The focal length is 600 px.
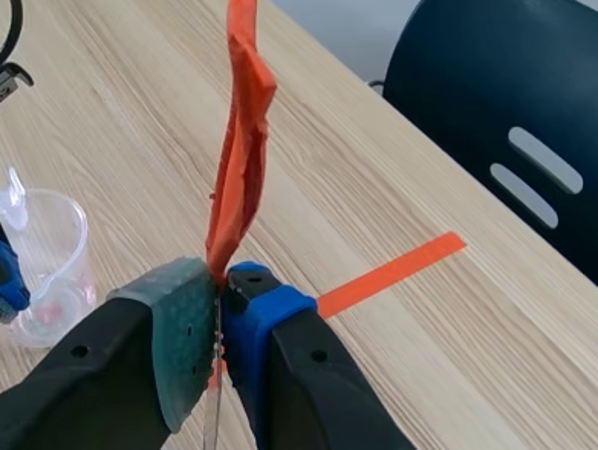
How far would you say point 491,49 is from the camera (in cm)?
68.1

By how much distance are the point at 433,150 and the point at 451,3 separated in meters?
0.20

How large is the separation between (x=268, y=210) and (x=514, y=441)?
0.910ft

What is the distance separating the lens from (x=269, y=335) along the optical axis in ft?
0.32

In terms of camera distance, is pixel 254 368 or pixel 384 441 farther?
pixel 254 368

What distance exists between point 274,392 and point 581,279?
18.92 inches

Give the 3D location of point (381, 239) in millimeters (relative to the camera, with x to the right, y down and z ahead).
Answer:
(72, 13, 530)

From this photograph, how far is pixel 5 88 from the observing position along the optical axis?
0.957ft

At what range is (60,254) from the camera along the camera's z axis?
45.3cm

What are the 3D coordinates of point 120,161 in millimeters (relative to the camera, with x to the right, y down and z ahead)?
(-174, -61, 580)

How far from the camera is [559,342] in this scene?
0.47 meters

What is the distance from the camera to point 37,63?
0.68m

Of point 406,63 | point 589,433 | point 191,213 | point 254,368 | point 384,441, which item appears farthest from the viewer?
point 406,63

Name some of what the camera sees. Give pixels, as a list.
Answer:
- plastic pipette [213,433]

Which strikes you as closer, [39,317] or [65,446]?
[65,446]

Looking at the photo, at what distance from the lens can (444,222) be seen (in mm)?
546

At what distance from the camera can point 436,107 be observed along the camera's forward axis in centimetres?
76.4

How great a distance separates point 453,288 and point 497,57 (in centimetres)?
31.0
